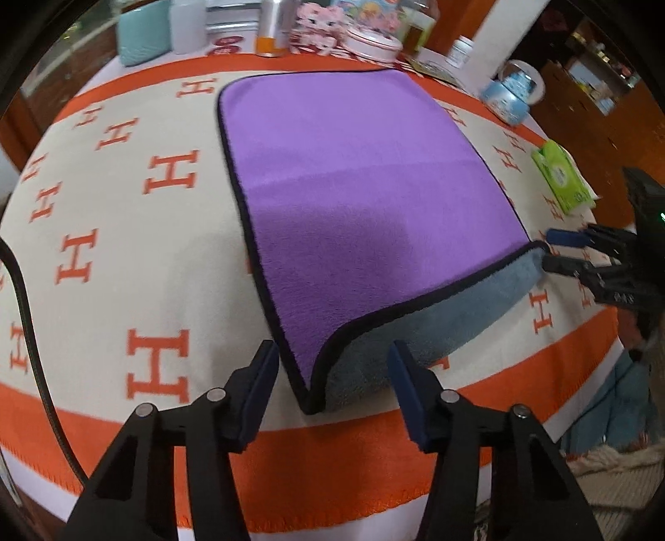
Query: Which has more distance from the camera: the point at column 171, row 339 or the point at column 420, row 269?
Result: The point at column 420, row 269.
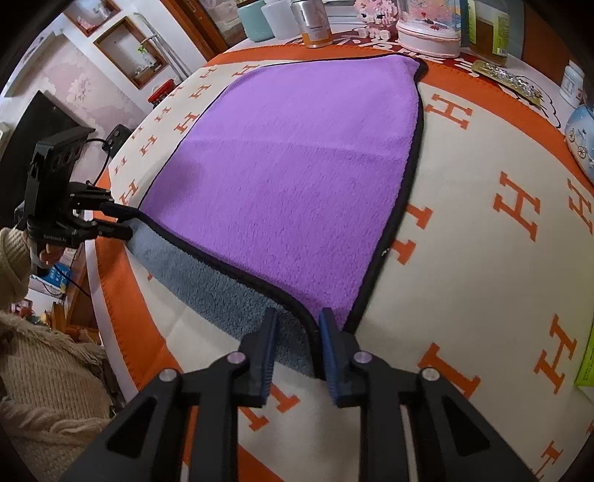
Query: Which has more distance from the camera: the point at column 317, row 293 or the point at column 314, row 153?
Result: The point at column 314, row 153.
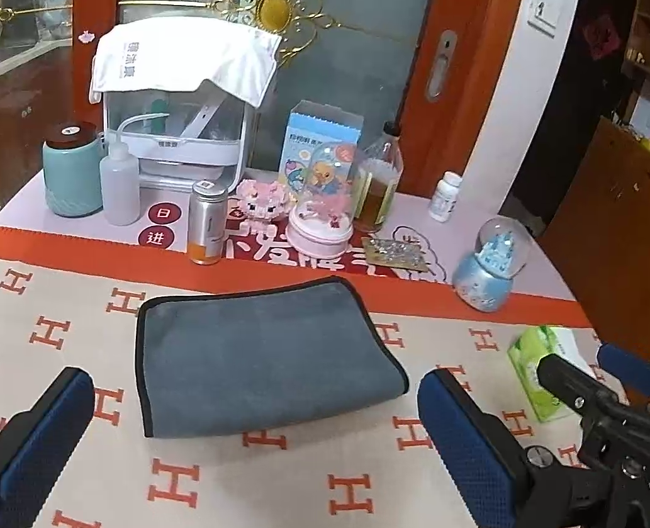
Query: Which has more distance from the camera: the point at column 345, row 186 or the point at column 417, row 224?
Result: The point at column 417, row 224.
